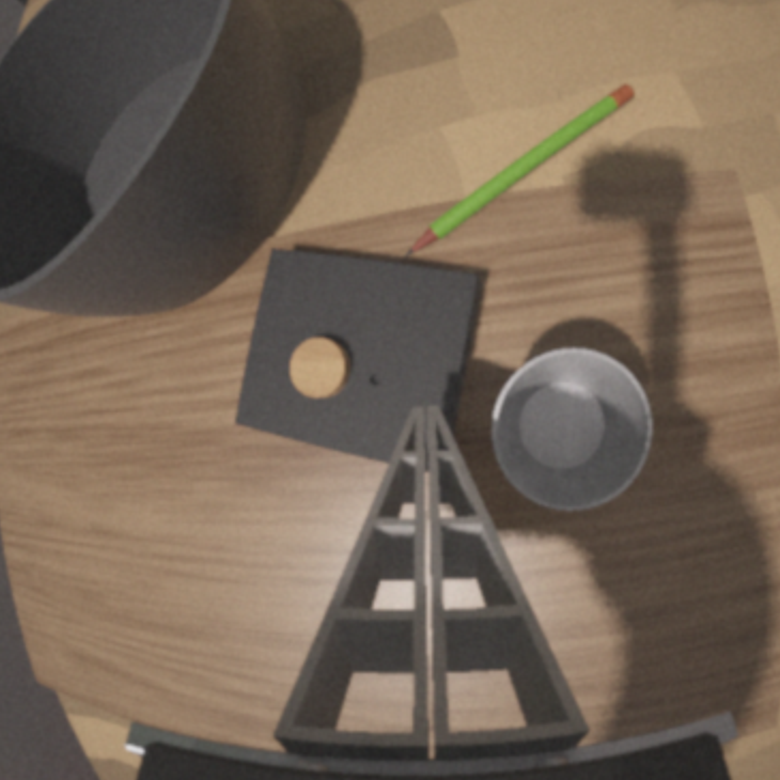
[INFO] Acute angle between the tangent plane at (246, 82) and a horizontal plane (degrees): 88
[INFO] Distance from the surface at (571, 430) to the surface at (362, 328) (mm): 88
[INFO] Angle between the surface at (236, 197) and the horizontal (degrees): 84
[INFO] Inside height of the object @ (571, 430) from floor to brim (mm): 39
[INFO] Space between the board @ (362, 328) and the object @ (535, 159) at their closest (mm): 6
